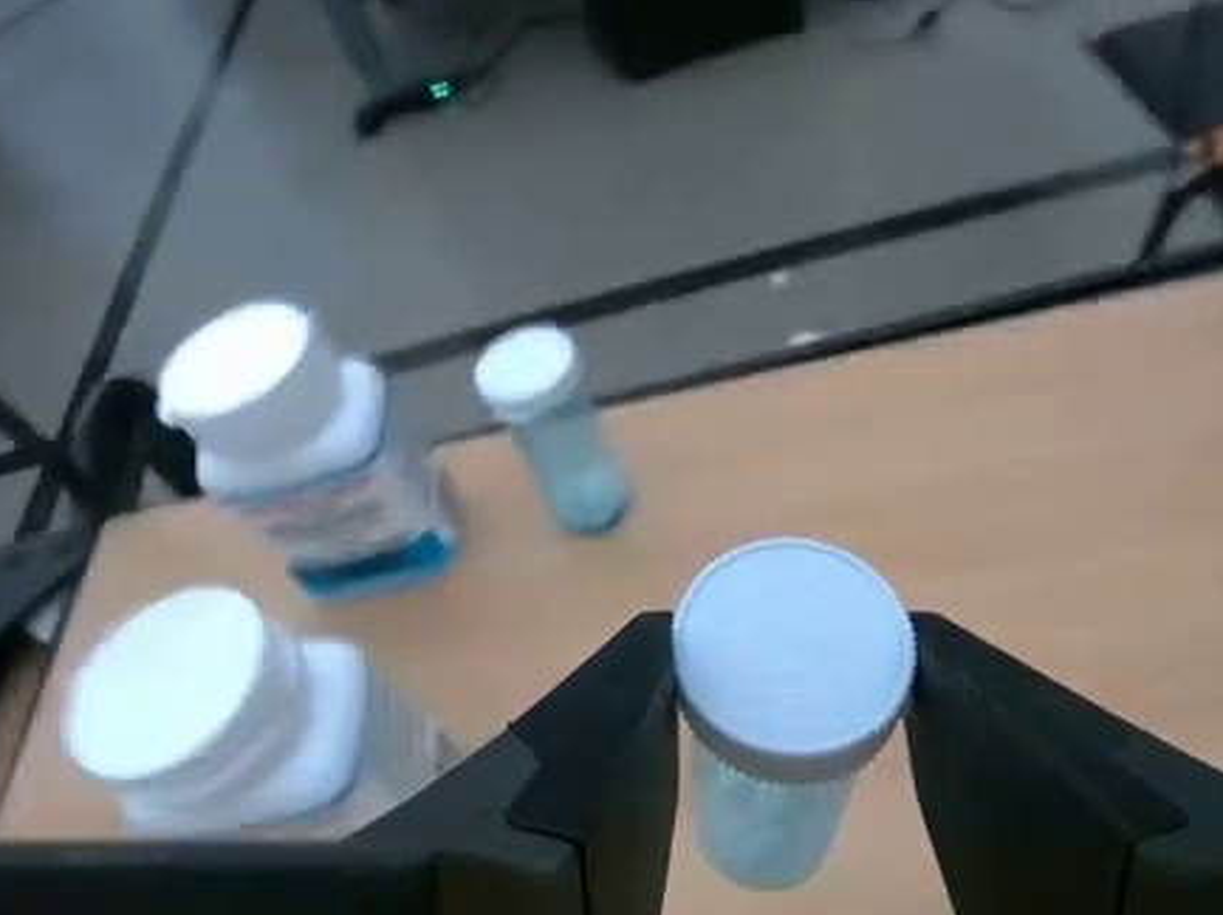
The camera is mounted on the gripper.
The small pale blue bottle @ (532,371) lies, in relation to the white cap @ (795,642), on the left side of it in the image.
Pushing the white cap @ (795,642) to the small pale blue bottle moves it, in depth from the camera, farther
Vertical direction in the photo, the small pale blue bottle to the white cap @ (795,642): down.
